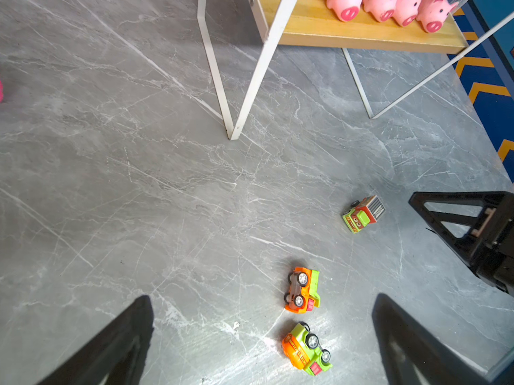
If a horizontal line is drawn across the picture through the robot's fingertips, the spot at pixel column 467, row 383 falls below it.
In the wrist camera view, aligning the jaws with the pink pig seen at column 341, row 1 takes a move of 3 inches right and 5 inches up.
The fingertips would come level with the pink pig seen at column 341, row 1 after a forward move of 7 inches.
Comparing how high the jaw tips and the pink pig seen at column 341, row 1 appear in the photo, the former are lower.
